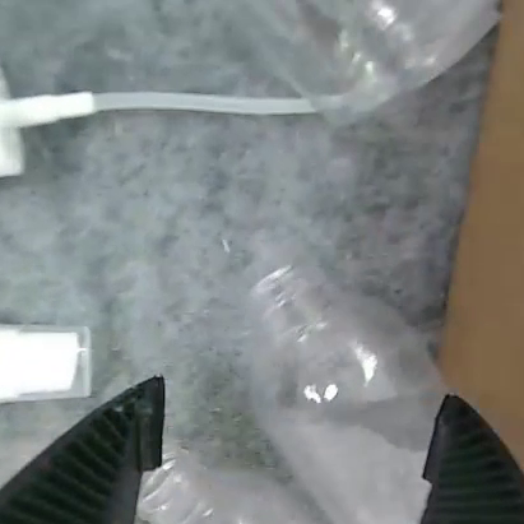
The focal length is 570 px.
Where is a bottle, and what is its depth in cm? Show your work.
Location: (348, 392)
Opposite edges: (288, 465), (427, 353)
Span in the image = √((427 − 288)² + (465 − 353)²) = 179 px
Actual span ≈ 5.4 cm
Depth = focal length × actual span ÷ span in the image = 570 × 5.4 ÷ 179 = 17.2 cm
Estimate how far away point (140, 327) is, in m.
0.154
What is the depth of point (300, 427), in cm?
17.2
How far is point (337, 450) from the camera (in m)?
0.176
